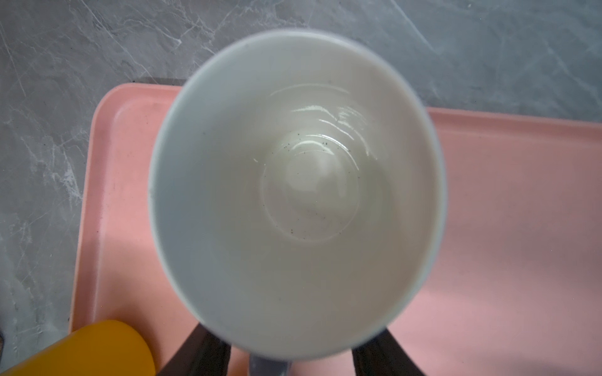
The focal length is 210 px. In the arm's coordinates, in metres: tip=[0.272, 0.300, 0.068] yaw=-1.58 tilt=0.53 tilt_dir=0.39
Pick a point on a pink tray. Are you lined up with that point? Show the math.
Pink tray: at (521, 228)
Spot straight below the gripper: (308, 261)
Offset right in the picture ~ 0.124 m
Offset up in the picture ~ 0.026 m
Picture right, in the arm's axes = (cos(yaw), sin(yaw)) = (cos(-1.58), sin(-1.58)) = (-0.009, -1.000)
Picture up, in the arm's axes = (-sin(yaw), cos(yaw)) = (1.000, -0.009)
Move = offset right * picture right + offset up * picture up = 0.124 * (-0.009, -1.000) + 0.026 * (1.000, -0.009) = (0.025, -0.124) m
Target = tip + move = (0.272, 0.300) + (0.025, -0.124) = (0.297, 0.176) m
Distance to move = sqrt(0.025**2 + (-0.124)**2) = 0.126 m
Lined up (within 0.02 m)? 0.126 >= 0.02, so no
